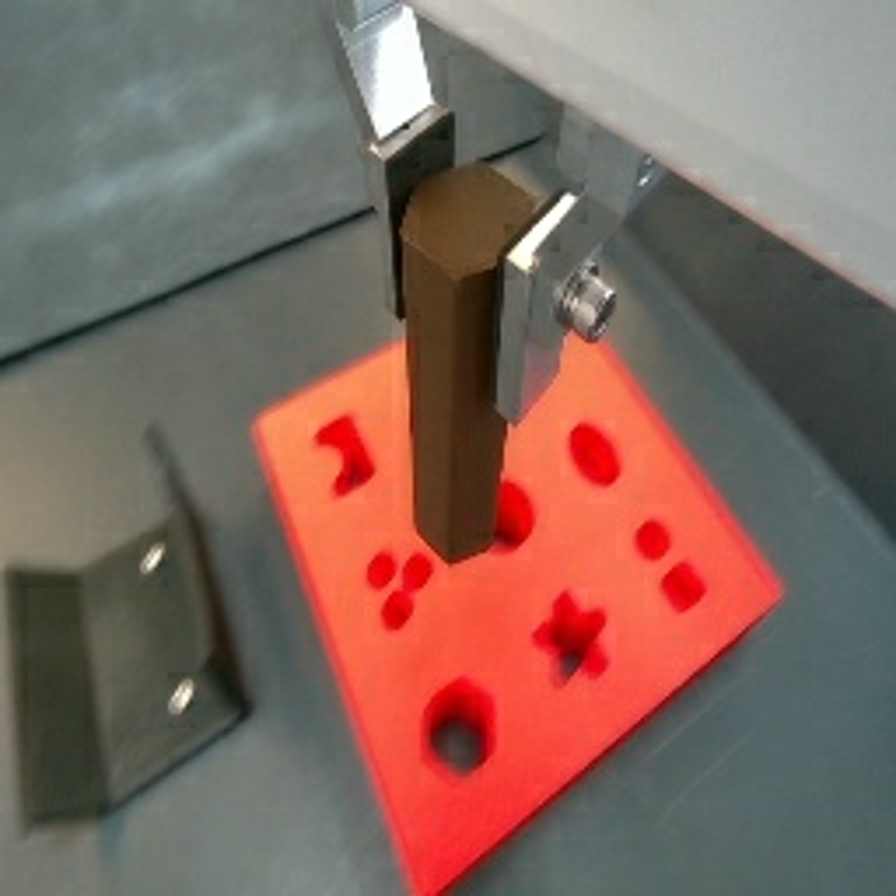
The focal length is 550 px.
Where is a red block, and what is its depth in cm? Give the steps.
Location: (474, 691)
Endpoints: (337, 663), (664, 423)
Size in pixels = sqrt((664 - 337)^2 + (663 - 423)^2) = 406 px
True size ≈ 23.1 cm
Depth = focal length * true size / size in pixels = 550 * 23.1 / 406 = 31.3 cm
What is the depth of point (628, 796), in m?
0.302
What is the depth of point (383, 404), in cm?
35.8
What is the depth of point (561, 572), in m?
0.308
